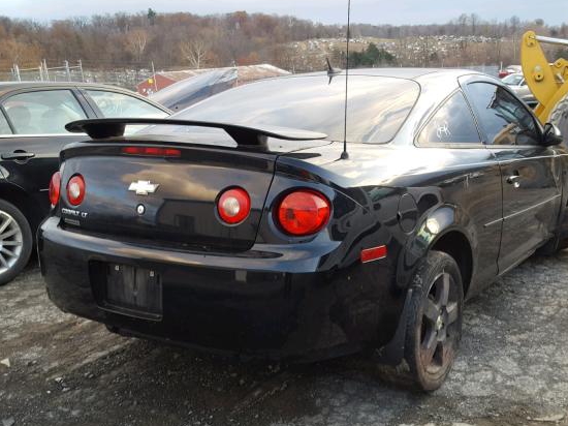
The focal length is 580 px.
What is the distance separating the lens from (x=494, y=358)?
3102 mm

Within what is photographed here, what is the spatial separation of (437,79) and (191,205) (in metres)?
1.72

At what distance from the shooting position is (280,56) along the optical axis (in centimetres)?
3882

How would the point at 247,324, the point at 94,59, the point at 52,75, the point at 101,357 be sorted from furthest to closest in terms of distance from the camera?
the point at 94,59 → the point at 52,75 → the point at 101,357 → the point at 247,324

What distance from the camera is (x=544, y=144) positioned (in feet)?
13.0

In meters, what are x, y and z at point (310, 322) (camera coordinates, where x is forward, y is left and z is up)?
(2.17, -0.10, -0.41)

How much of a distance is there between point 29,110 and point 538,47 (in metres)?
8.38

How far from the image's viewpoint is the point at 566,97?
852 cm

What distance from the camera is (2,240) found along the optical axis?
449cm

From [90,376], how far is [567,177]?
3684mm

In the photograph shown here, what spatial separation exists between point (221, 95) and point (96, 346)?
1717mm

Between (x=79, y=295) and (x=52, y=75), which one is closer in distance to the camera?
(x=79, y=295)

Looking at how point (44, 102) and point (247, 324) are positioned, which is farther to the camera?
point (44, 102)

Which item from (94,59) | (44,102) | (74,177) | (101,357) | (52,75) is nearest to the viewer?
(74,177)

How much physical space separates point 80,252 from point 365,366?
5.06 feet

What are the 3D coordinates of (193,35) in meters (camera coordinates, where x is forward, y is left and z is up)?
(77.32, 12.00, 23.53)

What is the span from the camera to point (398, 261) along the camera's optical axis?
241 cm

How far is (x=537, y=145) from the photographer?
395 centimetres

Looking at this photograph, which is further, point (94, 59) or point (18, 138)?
point (94, 59)

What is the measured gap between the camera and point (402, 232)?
95.9 inches

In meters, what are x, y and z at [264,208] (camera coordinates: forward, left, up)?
(2.19, 0.07, 0.02)

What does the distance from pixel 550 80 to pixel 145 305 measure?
372 inches

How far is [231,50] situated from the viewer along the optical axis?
60.9 m
